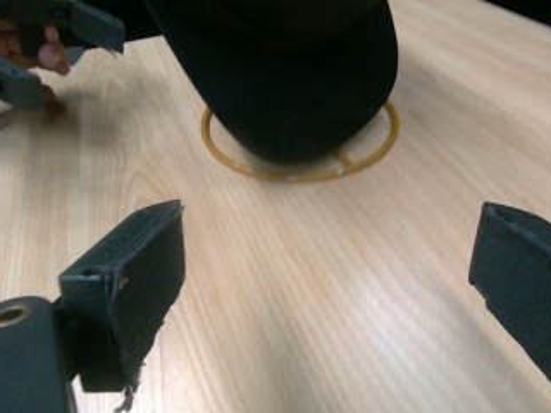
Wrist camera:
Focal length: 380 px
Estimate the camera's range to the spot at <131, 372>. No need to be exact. 71 mm
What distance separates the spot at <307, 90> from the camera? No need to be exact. 240 mm
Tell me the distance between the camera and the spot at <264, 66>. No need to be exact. 225 mm
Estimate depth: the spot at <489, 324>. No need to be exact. 177 mm
